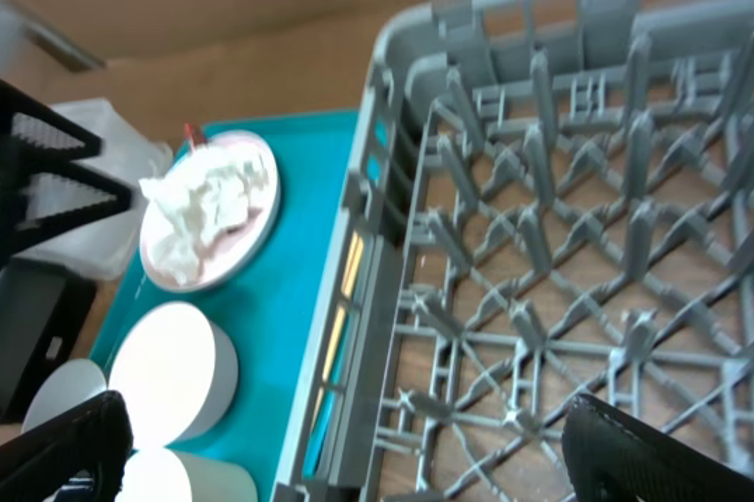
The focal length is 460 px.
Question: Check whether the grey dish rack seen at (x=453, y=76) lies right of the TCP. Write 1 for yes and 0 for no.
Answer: 1

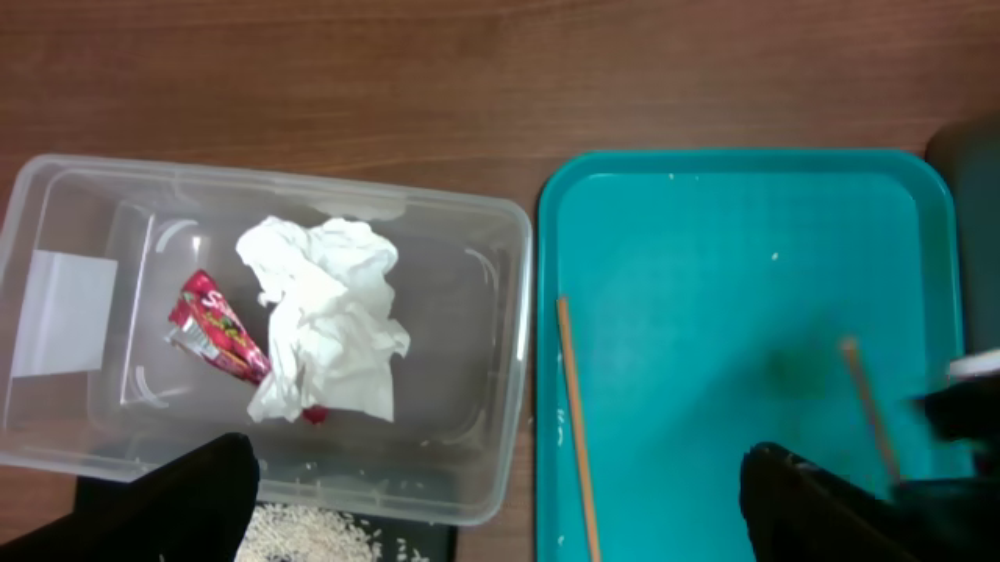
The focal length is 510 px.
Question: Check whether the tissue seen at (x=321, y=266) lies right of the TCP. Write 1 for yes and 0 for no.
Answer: 0

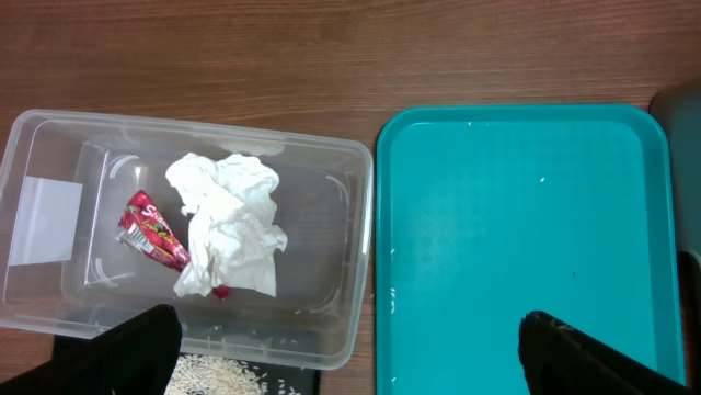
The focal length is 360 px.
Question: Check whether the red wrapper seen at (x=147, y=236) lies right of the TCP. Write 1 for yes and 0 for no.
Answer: 0

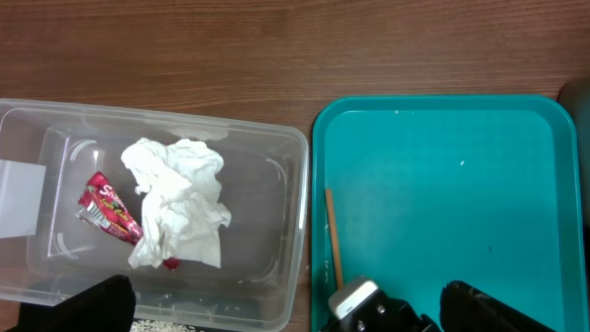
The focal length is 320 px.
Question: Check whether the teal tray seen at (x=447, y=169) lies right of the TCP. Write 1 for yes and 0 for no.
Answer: 1

